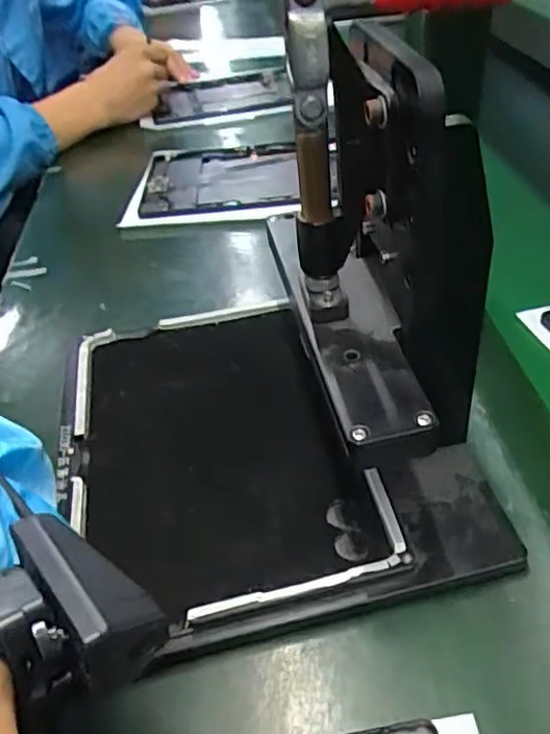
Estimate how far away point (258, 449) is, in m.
0.386
